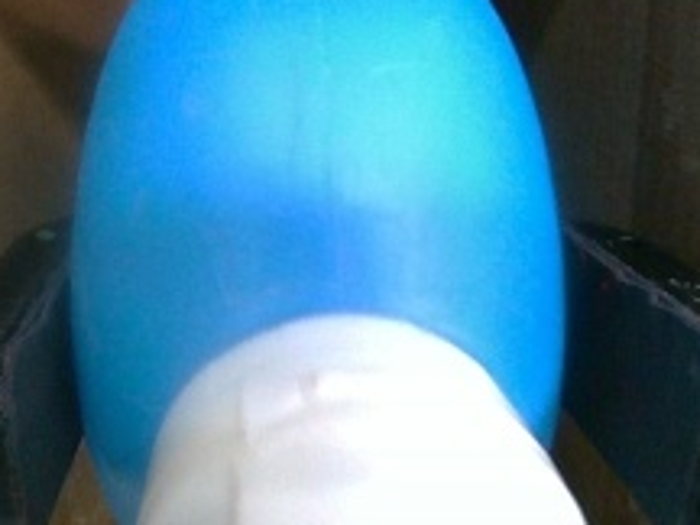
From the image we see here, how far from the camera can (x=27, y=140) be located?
9.9cm

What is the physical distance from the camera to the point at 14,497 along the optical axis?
2.62 inches

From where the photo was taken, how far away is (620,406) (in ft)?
0.281

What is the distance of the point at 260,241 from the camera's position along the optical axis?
6.7 cm

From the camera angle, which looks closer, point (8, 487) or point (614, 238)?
point (8, 487)

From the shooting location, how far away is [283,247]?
0.221 feet

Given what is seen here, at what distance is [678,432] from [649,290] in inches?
0.57

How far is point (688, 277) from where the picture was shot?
82 mm

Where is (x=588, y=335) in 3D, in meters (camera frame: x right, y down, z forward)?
(0.028, 0.009, 0.090)

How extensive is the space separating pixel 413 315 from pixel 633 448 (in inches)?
1.31

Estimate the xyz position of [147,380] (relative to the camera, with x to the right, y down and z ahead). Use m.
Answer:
(-0.021, 0.012, 0.070)

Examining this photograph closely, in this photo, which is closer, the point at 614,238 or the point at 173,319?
the point at 173,319

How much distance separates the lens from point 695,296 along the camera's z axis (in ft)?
0.255

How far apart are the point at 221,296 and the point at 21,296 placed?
0.076 ft

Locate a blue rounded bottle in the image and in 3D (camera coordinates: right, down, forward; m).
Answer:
[315, 150], at (-0.003, -0.011, 0.067)

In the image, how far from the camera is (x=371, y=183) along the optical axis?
68mm
